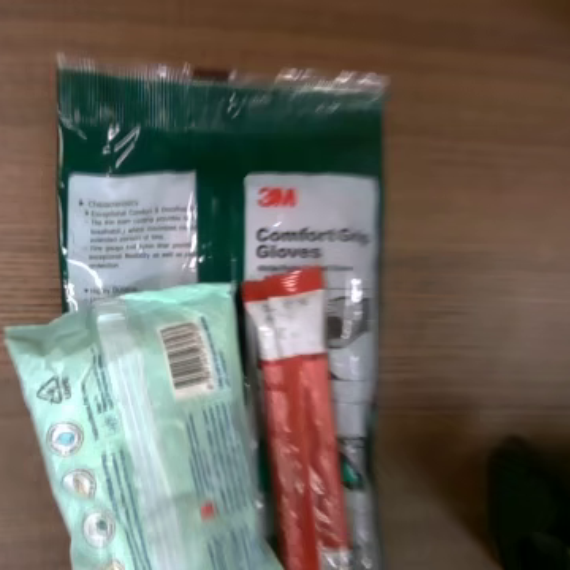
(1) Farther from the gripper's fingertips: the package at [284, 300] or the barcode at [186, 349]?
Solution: package
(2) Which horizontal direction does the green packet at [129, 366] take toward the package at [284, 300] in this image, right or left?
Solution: right
